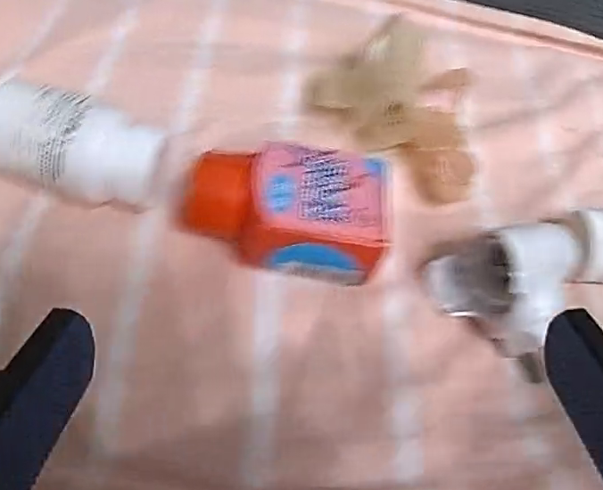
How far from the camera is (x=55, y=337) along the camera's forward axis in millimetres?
97

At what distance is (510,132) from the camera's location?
0.334 m

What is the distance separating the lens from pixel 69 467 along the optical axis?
0.179 m

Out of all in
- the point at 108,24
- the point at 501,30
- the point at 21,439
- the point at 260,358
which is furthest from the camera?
the point at 501,30

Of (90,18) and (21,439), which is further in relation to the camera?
(90,18)

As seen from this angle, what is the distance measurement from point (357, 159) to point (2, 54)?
23.2cm

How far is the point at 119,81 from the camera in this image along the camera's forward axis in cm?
30.4

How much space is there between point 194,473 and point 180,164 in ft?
0.505

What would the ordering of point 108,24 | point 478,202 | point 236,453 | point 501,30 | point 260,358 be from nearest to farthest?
point 236,453, point 260,358, point 478,202, point 108,24, point 501,30

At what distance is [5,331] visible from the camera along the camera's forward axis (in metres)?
0.204

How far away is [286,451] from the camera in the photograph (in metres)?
0.202

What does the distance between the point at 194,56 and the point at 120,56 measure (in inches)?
1.88

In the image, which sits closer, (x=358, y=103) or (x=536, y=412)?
(x=536, y=412)

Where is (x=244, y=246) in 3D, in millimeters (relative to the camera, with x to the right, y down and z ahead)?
(-24, 1, 237)

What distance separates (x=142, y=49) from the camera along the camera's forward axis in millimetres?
321

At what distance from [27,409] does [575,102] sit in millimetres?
399

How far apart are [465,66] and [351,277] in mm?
213

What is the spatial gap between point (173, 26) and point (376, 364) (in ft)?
0.833

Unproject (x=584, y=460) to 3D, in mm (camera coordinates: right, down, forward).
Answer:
(124, 102, 209)

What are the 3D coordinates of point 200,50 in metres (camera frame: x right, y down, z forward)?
(-0.066, -0.123, 0.332)

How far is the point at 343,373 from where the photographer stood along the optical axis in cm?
22.5

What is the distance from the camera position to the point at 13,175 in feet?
0.822

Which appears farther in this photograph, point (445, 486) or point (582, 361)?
point (445, 486)
